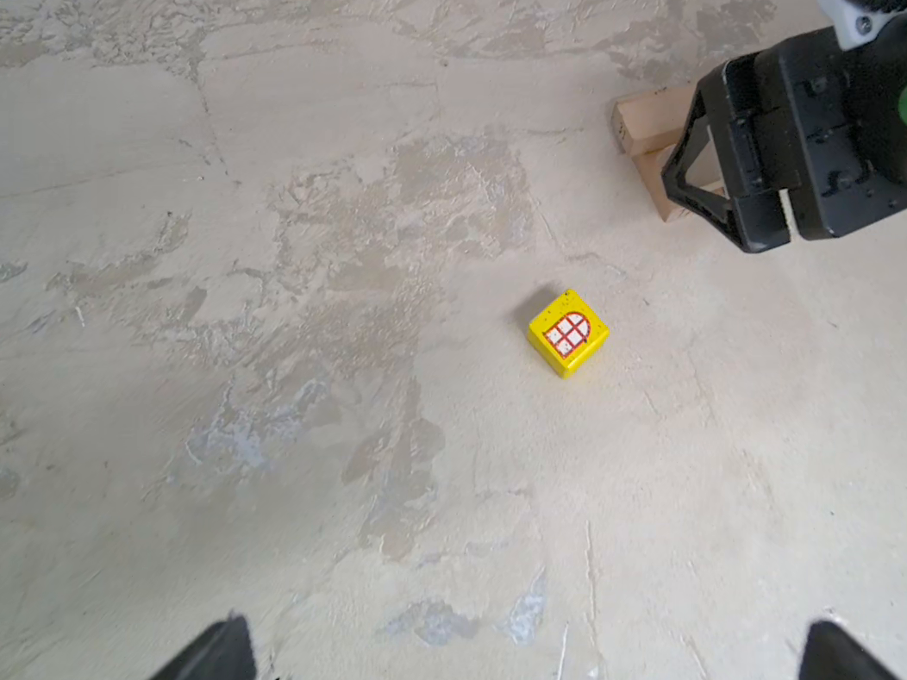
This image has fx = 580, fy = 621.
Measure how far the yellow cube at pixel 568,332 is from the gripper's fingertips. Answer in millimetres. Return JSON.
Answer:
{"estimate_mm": 189}
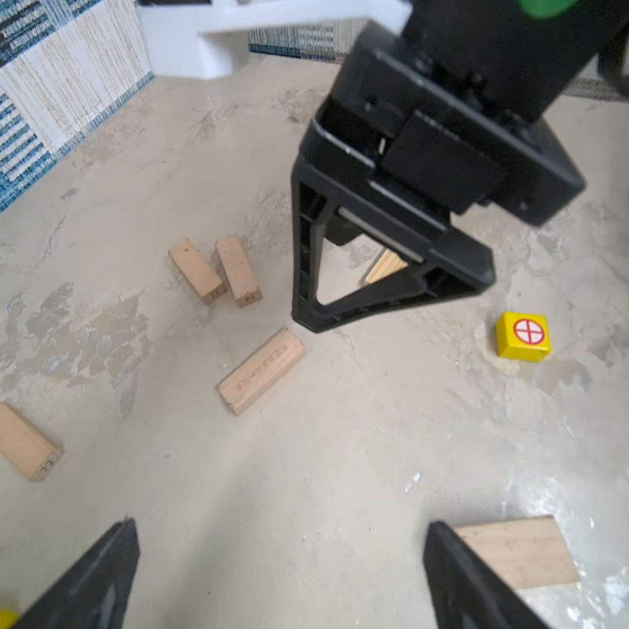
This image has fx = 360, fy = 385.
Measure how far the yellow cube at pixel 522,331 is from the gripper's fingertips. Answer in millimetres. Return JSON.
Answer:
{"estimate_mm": 255}
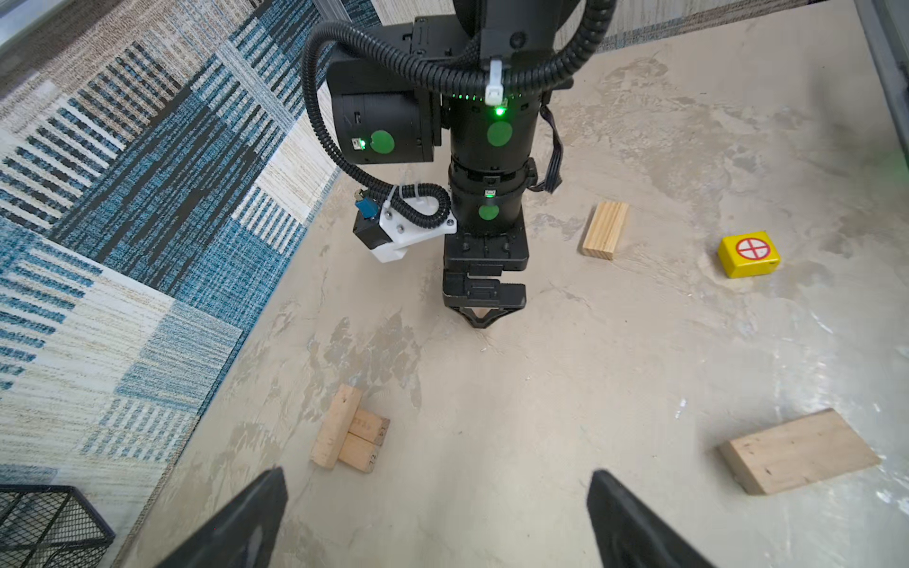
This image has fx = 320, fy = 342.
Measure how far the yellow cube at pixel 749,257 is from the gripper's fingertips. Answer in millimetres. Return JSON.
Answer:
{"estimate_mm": 310}
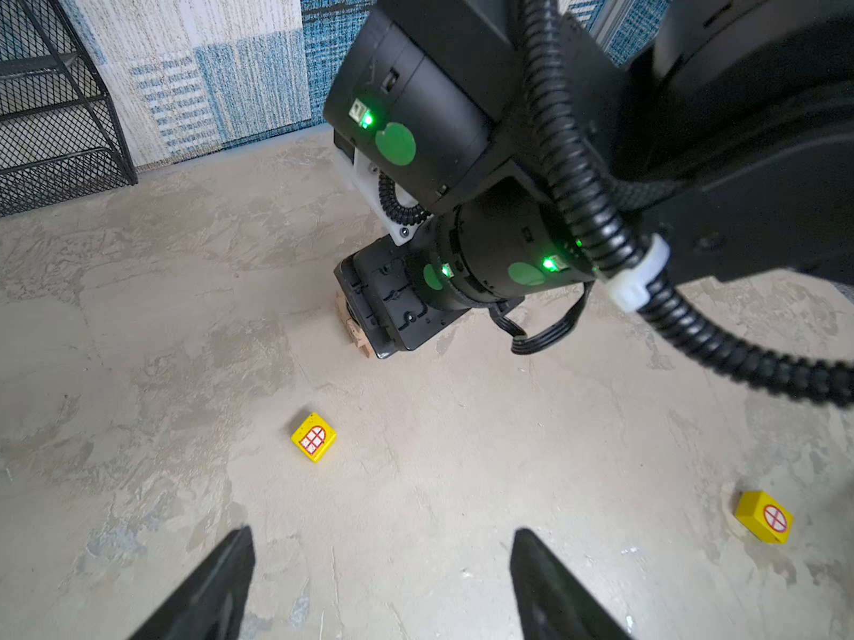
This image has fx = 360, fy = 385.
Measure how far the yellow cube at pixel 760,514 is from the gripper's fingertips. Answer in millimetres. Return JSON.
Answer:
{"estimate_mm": 428}
